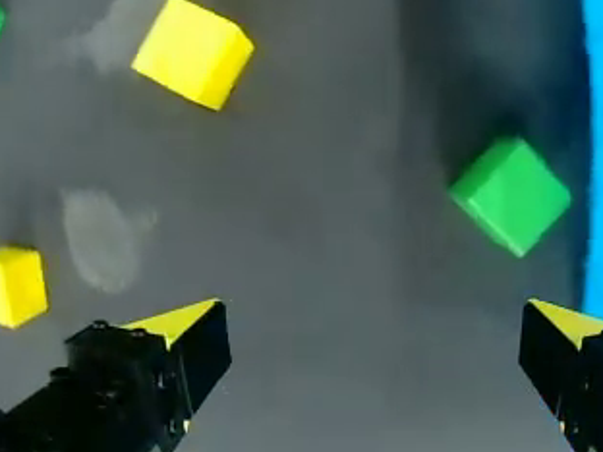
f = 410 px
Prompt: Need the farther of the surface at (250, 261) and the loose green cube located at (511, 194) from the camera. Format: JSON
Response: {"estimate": "surface at (250, 261)"}

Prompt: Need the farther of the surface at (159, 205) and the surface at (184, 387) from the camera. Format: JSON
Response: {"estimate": "surface at (159, 205)"}

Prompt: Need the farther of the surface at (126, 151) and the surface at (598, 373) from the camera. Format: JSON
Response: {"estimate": "surface at (126, 151)"}

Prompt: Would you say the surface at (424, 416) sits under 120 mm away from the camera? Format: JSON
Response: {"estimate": false}

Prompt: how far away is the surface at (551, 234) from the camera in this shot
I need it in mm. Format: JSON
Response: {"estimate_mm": 151}

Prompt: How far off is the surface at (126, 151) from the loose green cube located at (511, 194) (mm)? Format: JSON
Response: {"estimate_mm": 153}

